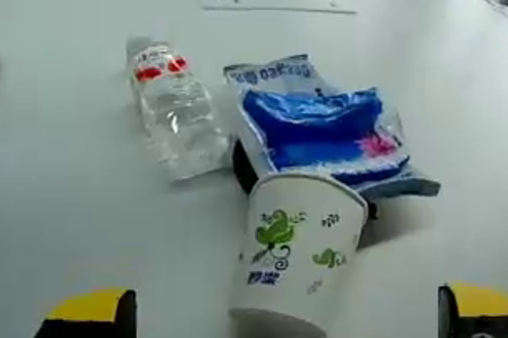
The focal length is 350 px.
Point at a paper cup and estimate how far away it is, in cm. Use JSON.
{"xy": [305, 218], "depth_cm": 18.1}
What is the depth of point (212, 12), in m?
0.514
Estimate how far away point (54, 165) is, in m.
0.238
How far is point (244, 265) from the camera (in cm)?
17.5
